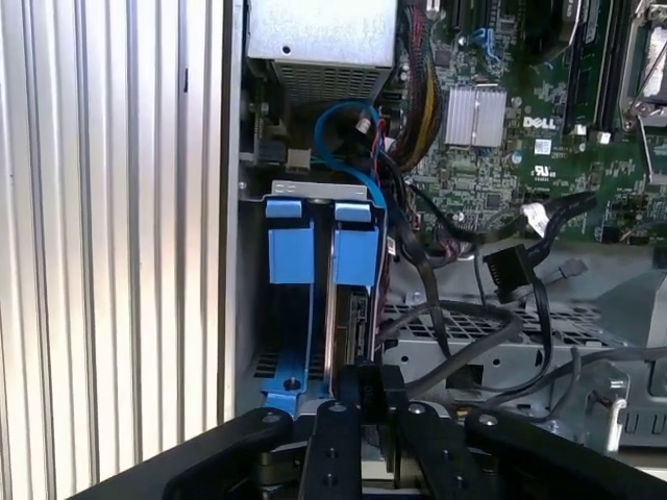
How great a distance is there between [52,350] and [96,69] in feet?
0.795

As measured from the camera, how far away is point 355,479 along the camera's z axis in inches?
3.08

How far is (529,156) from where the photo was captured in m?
0.325

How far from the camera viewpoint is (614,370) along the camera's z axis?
0.698ft

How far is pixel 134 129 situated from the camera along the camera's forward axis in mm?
337

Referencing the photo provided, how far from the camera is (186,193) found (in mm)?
347

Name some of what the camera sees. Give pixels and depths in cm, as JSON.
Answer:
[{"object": "green motherboard", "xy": [489, 168], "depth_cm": 32.5}]

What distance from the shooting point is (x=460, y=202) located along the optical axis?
1.079ft

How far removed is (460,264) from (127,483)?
31.1 centimetres

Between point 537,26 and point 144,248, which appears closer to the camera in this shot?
point 537,26

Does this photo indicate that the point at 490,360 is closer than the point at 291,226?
No

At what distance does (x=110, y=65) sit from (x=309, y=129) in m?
0.192

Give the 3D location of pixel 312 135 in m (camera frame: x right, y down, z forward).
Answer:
(-0.014, -0.075, 0.258)

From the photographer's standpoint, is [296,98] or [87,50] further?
[87,50]

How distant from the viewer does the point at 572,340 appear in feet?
0.921

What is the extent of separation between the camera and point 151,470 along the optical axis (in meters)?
0.083

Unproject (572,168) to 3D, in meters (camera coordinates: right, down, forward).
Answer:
(0.191, -0.070, 0.327)

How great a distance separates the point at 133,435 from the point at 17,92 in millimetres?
309
